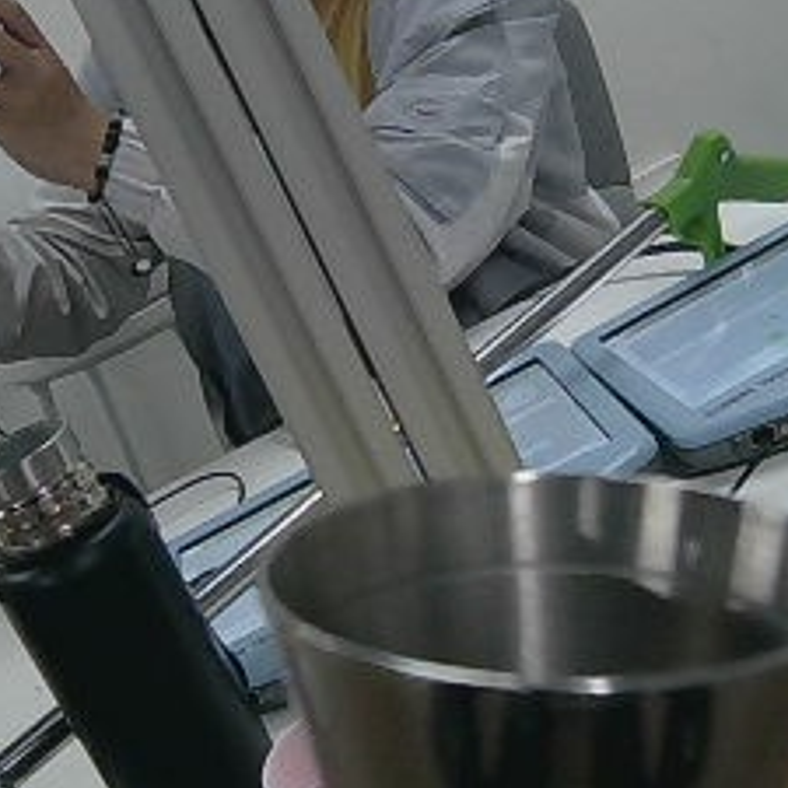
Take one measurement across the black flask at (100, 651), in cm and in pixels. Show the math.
True span ≈ 6.6 cm
Edges: (48, 681), (191, 601)
Apparent span = √((191 - 48)² + (681 - 601)²) = 164 px
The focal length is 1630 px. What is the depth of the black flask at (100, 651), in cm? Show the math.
Depth = focal length · true span / apparent span = 1630 · 6.6 / 164 = 65.6 cm
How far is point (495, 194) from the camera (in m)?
1.191
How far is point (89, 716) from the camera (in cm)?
67.8
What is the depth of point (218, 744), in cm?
69.1
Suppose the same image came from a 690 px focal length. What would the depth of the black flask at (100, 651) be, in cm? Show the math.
Depth = focal length · true span / apparent span = 690 · 6.6 / 164 = 27.8 cm
